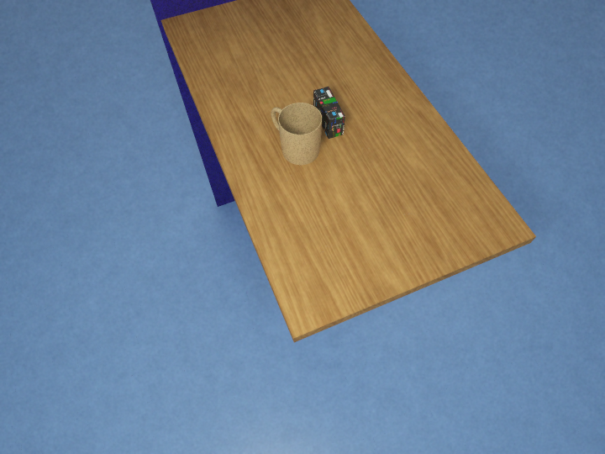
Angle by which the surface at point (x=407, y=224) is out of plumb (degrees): 90°
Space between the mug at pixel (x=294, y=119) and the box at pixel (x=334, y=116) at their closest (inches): 1.0in
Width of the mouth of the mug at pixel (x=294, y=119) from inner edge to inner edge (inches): 3.4in
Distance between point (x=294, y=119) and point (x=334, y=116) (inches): 3.4in
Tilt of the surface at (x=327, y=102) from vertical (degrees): 89°
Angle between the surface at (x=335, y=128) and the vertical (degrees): 0°
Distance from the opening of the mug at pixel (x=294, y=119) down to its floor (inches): 3.7in
